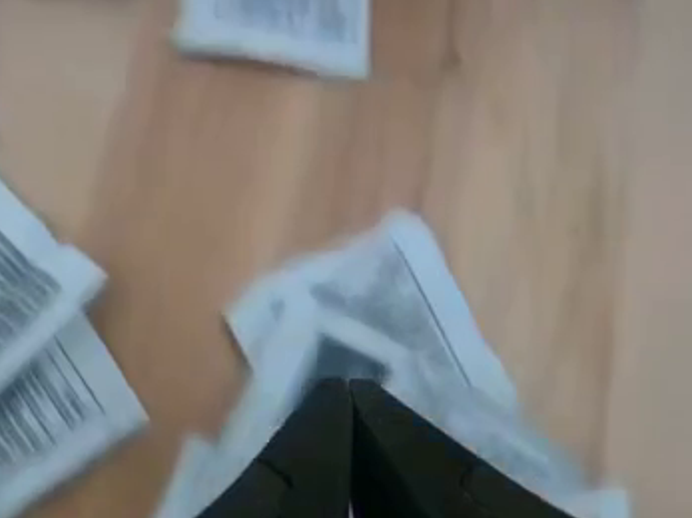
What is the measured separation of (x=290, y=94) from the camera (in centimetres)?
16.2

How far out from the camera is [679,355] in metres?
0.17

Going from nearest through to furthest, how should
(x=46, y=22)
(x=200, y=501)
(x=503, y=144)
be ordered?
(x=200, y=501), (x=46, y=22), (x=503, y=144)

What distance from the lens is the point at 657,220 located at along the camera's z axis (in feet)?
0.58

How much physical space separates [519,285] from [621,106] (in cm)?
6.0

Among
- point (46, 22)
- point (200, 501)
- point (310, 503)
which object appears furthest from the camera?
point (46, 22)

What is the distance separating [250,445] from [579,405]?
0.269 ft

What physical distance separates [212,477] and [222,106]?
87 mm

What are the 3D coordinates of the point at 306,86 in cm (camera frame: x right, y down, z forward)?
(-1.0, -4.3, 16.3)

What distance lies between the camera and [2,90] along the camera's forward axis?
0.476 ft

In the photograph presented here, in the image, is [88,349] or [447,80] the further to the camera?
[447,80]

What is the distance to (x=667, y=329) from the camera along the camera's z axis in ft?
0.56

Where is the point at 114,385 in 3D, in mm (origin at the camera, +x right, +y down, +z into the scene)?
(-50, 27, 134)

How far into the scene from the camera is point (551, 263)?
16.8 centimetres

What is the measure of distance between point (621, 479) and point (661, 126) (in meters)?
0.10

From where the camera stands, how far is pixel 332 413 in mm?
88

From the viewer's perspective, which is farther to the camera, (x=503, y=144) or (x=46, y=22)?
(x=503, y=144)

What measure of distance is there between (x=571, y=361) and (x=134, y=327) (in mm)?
105

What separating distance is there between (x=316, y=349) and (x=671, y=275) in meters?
0.10

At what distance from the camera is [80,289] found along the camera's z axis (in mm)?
133

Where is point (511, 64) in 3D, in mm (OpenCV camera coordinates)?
(43, -51, 179)

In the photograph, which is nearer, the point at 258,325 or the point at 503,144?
the point at 258,325

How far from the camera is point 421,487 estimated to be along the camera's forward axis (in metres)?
0.07
